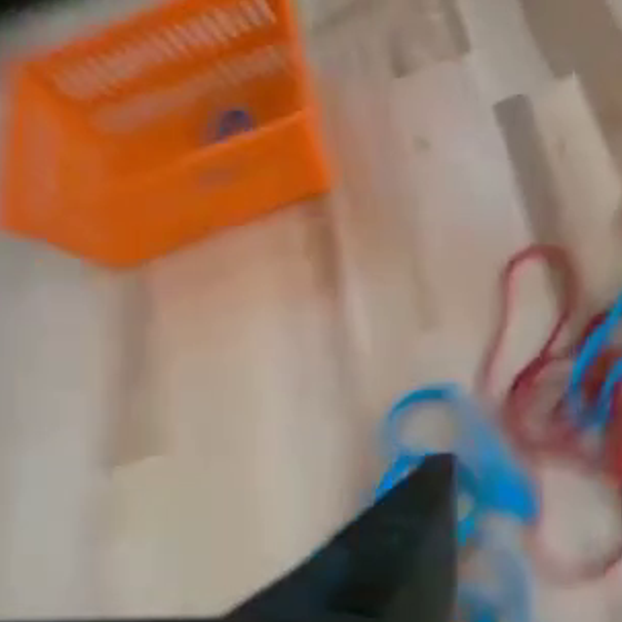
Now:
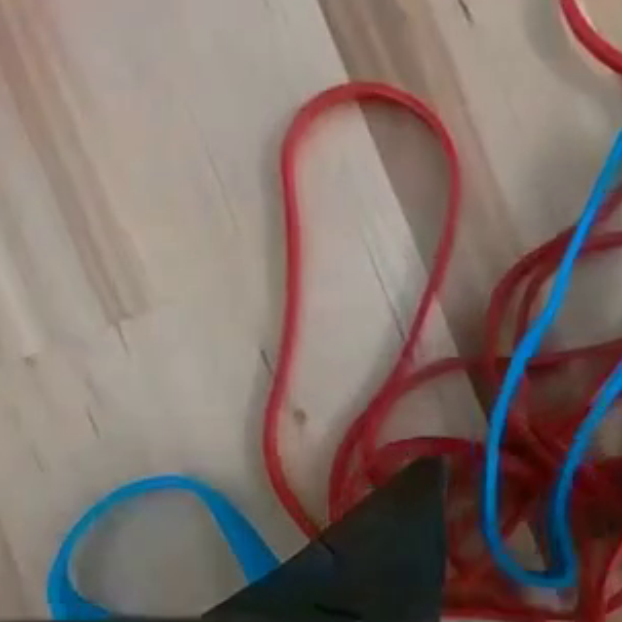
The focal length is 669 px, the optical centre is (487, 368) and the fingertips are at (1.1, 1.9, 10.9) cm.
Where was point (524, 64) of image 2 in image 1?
[607, 239]
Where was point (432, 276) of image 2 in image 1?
[560, 320]
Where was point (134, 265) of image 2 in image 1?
[437, 309]
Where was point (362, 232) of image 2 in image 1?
[535, 304]
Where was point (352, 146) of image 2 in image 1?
[534, 270]
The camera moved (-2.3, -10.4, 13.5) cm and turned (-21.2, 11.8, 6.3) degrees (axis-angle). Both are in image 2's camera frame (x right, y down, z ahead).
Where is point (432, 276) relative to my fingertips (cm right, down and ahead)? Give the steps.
Same point in image 1: (560, 320)
Lens distortion: small
Corrected for the turn = (560, 320) rotated by (21.2, -11.8, -6.3) degrees = (400, 51)
Parallax in y = 51 - 276 = -225 px
Pixels from centre = 51 - 368 = -317 px
Depth = (focal length · move down - pixels from centre · move ahead) / parallax = (669 · (-10.4) - (-317) · 13.5) / (-225) = (-6957.6 - (-4279.5)) / (-225) = -2678.1 / (-225) = 11.9 cm
Right of the camera = (x - centre x) · depth / focal length = (432 - 487) · 11.9 / 669 = -1.0 cm
Down from the camera = (y - centre y) · depth / focal length = (276 - 368) · 11.9 / 669 = -1.6 cm
Offset = (right, down, depth) - fingertips = (-1.0, -1.6, 11.9) - (1.1, 1.9, 10.9) = (-2.1, -3.5, 1.0) cm
Is that point where the fingertips would close? no
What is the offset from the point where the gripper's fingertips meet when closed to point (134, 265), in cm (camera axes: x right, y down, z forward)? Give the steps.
Same point in image 1: (437, 309)
Lens distortion: small
Corrected for the turn = (437, 309) rotated by (21.2, -11.8, -6.3) degrees = (257, 45)
Parallax in y = 45 - 265 = -220 px
Pixels from centre = 45 - 368 = -323 px
Depth = (focal length · move down - pixels from centre · move ahead) / parallax = (669 · (-10.4) - (-323) · 13.5) / (-220) = (-6957.6 - (-4360.5)) / (-220) = -2597.1 / (-220) = 11.8 cm
Right of the camera = (x - centre x) · depth / focal length = (134 - 487) · 11.8 / 669 = -6.2 cm
Down from the camera = (y - centre y) · depth / focal length = (265 - 368) · 11.8 / 669 = -1.8 cm
Offset = (right, down, depth) - fingertips = (-6.2, -1.8, 11.8) - (1.1, 1.9, 10.9) = (-7.3, -3.7, 0.9) cm
Is that point where the fingertips would close? no
